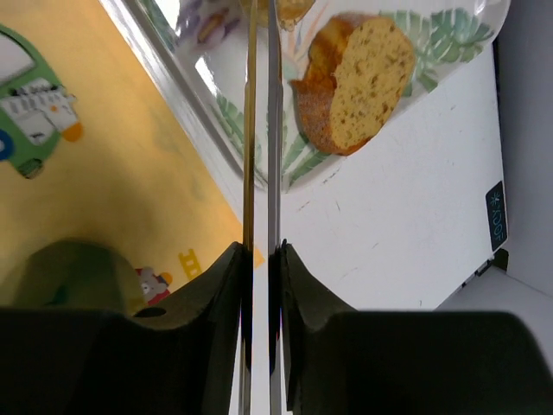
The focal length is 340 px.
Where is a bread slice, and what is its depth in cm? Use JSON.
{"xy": [352, 86], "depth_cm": 25.0}
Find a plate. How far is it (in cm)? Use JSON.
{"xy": [204, 32], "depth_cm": 21.7}
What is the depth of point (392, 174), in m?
0.344
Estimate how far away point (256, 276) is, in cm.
30.5
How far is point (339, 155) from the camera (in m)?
0.276
